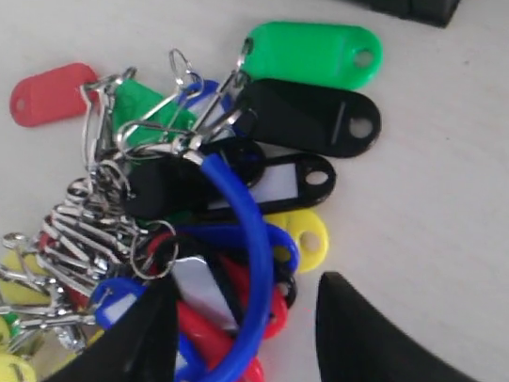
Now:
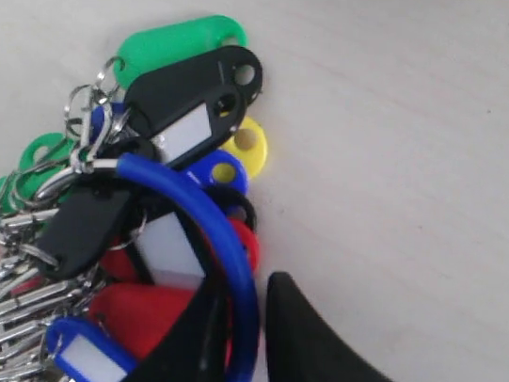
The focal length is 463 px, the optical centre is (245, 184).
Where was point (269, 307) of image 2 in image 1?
on the gripper
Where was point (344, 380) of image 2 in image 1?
on the gripper
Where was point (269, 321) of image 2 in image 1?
on the gripper
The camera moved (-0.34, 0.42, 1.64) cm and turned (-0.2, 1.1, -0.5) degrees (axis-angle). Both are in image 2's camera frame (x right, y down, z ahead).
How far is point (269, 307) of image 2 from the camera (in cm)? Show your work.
In image 1: it moves with the camera, so can't triangulate
Estimated depth ≈ 10.4 cm
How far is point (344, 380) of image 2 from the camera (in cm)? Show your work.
In image 1: it moves with the camera, so can't triangulate
Estimated depth ≈ 7.1 cm
